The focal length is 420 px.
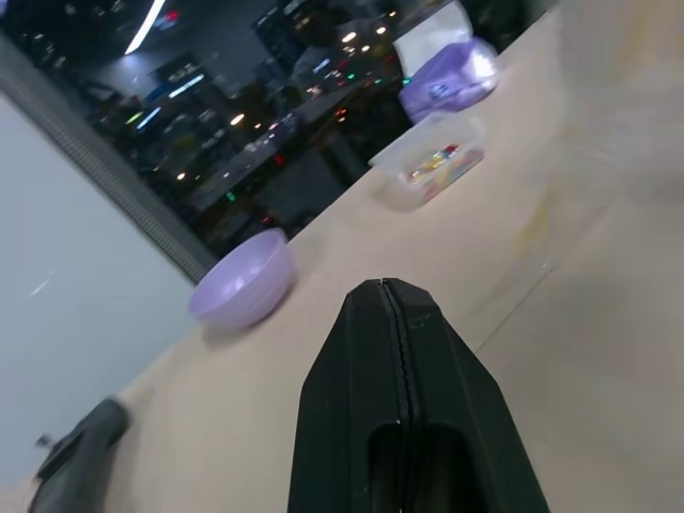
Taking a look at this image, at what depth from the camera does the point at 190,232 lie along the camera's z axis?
2.367ft

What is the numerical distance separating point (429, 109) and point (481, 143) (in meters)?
0.160

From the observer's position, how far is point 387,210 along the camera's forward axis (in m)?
0.460

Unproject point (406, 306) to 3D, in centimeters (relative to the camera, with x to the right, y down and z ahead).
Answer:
(1.3, 0.9, 7.8)

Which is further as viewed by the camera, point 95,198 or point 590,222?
point 95,198

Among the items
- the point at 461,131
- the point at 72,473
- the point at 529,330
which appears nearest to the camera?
the point at 529,330

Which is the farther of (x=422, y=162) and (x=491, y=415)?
(x=422, y=162)

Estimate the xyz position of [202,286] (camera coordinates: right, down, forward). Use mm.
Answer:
(-149, 31, 461)

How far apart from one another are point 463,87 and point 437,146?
0.114m

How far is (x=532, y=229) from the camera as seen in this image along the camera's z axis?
0.934ft

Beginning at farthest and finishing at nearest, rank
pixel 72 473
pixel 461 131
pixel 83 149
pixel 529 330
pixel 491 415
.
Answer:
pixel 83 149, pixel 461 131, pixel 72 473, pixel 529 330, pixel 491 415

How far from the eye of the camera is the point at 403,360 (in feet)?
0.216

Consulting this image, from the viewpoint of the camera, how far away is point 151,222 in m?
0.672

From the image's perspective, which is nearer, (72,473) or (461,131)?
(72,473)

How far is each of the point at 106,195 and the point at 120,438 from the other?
0.371 meters

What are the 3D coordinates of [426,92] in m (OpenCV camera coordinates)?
(0.116, -0.221, 0.556)

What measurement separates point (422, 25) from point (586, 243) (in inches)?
17.28

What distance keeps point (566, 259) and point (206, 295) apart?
1.141 ft

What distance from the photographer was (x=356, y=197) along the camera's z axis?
0.542 m

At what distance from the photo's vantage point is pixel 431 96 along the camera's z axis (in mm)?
556

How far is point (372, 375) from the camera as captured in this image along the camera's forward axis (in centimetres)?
6.4

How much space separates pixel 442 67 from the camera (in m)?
0.545

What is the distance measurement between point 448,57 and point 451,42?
0.073 feet
